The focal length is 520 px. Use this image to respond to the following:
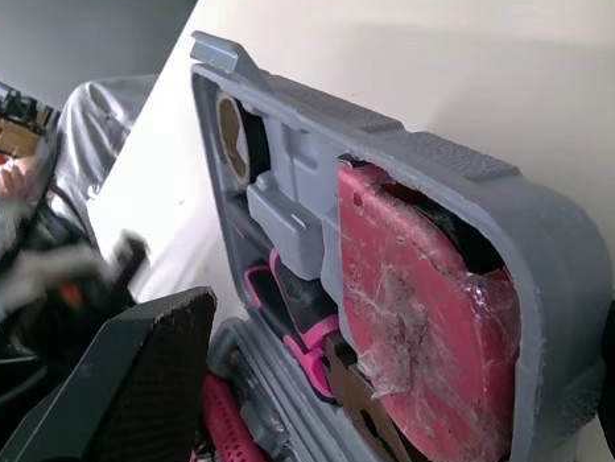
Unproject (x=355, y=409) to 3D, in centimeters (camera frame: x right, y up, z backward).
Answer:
(1.4, -5.2, -14.8)

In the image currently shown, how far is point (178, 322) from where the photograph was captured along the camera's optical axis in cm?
8.4

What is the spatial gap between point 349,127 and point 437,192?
3.3 cm

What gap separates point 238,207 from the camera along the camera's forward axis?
0.687 feet

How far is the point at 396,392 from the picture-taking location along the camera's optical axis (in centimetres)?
10.9

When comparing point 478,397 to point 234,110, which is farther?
point 234,110

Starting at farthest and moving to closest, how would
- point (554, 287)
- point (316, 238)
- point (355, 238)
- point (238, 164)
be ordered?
point (238, 164), point (316, 238), point (355, 238), point (554, 287)

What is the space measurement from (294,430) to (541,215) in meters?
0.170

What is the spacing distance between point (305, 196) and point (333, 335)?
0.144ft

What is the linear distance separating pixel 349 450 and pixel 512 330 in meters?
0.130

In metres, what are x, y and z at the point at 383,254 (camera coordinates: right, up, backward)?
(0.015, -0.004, -0.099)

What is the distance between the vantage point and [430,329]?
8.8cm

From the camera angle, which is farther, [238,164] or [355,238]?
[238,164]

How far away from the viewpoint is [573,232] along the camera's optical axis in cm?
6.8

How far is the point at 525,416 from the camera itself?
7.3 cm

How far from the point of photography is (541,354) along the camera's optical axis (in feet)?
0.217

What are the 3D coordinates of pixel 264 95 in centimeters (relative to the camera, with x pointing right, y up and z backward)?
(-1.0, 3.2, -12.6)

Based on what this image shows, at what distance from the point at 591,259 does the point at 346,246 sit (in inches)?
2.24

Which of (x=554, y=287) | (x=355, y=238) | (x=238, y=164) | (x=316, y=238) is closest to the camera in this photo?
(x=554, y=287)

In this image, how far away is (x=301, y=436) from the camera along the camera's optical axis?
0.207 metres

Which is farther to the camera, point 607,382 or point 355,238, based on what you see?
point 355,238

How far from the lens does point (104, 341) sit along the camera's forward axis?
0.072 meters

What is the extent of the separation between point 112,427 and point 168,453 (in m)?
0.017
